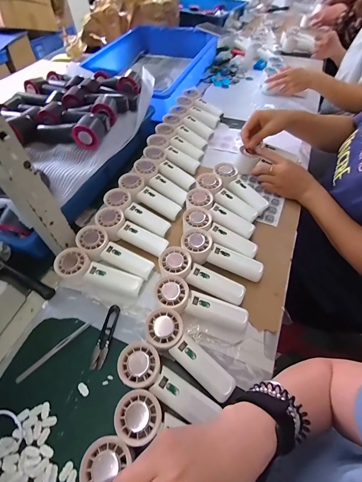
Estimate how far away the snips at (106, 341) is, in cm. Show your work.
Edge pixels: (116, 305), (94, 370)
Physical span parallel to the image plane ≈ 11.5 cm
Span in pixels = √((116 - 94)² + (370 - 305)²) = 69 px
Focal length ≈ 250 px
Distance = focal length · physical span / span in pixels = 250 · 11.5 / 69 = 41.7 cm
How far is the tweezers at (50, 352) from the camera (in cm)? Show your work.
Edge pixels: (15, 382), (88, 323)
Physical span parallel to the image plane ≈ 15.5 cm
Span in pixels = √((88 - 15)² + (382 - 323)²) = 94 px
Distance = focal length · physical span / span in pixels = 250 · 15.5 / 94 = 41.2 cm
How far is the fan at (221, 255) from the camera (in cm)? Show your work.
Edge pixels: (182, 235), (260, 280)
Physical span parallel to the image plane ≈ 17.0 cm
Span in pixels = √((260 - 182)² + (280 - 235)²) = 90 px
Distance = focal length · physical span / span in pixels = 250 · 17.0 / 90 = 47.2 cm
